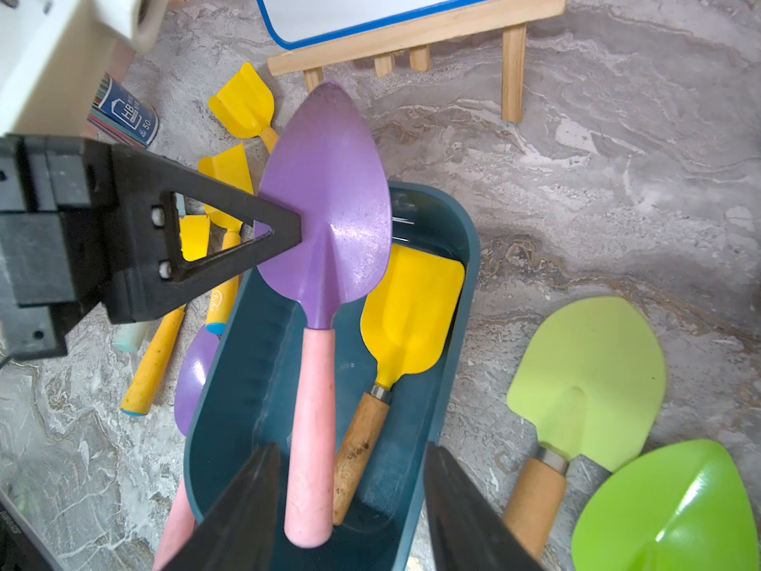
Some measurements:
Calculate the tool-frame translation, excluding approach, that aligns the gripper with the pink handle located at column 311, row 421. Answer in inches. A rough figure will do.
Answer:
The sideways and vertical offset from the gripper's axis to the pink handle located at column 311, row 421 is 1 inch left and 2 inches down.
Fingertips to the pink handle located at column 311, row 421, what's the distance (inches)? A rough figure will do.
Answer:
Estimated at 3 inches.
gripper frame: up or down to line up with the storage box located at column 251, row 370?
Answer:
In the gripper's own frame, the vertical direction toward the storage box located at column 251, row 370 is down.
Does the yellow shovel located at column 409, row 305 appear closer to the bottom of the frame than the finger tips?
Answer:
No.
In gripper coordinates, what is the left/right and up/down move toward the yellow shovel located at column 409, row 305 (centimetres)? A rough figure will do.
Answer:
The alignment correction needed for the yellow shovel located at column 409, row 305 in the gripper's frame is 4 centimetres right and 4 centimetres down.
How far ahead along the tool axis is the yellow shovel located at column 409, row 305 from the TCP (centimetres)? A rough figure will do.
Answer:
Approximately 15 centimetres.
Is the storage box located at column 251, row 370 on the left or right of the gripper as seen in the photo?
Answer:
Left.
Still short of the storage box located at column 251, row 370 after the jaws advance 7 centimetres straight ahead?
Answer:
yes
